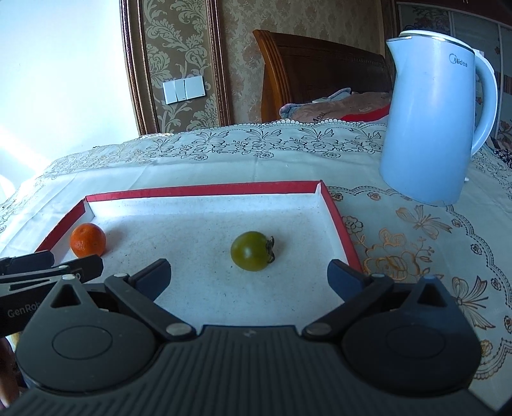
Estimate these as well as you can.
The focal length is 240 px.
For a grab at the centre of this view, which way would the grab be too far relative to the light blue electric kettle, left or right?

left

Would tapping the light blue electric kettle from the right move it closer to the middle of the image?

yes

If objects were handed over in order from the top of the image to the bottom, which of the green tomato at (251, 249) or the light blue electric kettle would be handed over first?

the light blue electric kettle

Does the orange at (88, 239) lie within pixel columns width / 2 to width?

no

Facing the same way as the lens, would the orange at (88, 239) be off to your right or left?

left

